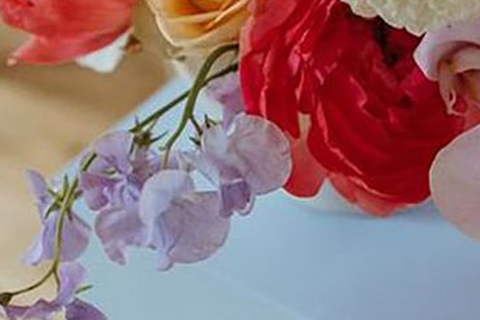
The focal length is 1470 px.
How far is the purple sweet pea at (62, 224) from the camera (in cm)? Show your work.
Edges: (36, 172), (36, 264)
Physical span ≈ 3.8 cm
Apparent span = 264 − 172 = 92 px
Distance = focal length × physical span ÷ apparent span = 1470 × 3.8 ÷ 92 = 60.7 cm
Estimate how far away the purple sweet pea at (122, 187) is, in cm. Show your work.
Edges: (132, 128), (108, 257)
Physical span ≈ 5.3 cm
Apparent span = √((132 − 108)² + (257 − 128)²) = 131 px
Distance = focal length × physical span ÷ apparent span = 1470 × 5.3 ÷ 131 = 59.5 cm
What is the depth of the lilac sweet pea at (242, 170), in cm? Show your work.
Edges: (219, 122), (268, 196)
Physical span ≈ 3.5 cm
Apparent span = √((268 − 219)² + (196 − 122)²) = 89 px
Distance = focal length × physical span ÷ apparent span = 1470 × 3.5 ÷ 89 = 57.8 cm
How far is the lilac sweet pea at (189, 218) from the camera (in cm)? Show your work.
Edges: (180, 167), (180, 265)
Physical span ≈ 3.9 cm
Apparent span = 265 − 167 = 98 px
Distance = focal length × physical span ÷ apparent span = 1470 × 3.9 ÷ 98 = 58.5 cm
